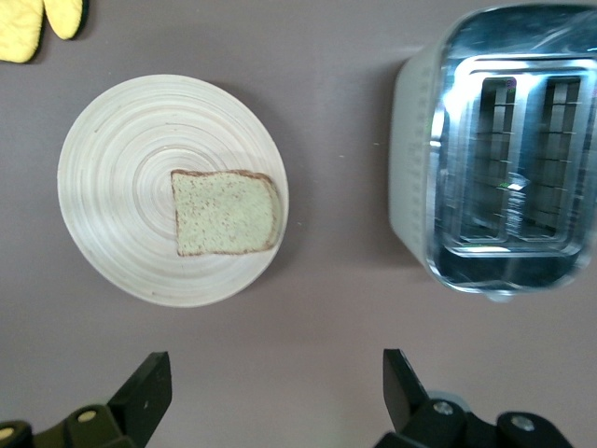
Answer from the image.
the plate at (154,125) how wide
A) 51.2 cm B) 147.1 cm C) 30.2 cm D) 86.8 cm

C

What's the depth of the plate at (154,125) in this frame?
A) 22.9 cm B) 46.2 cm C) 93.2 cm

B

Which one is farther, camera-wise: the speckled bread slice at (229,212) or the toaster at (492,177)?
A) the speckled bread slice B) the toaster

A

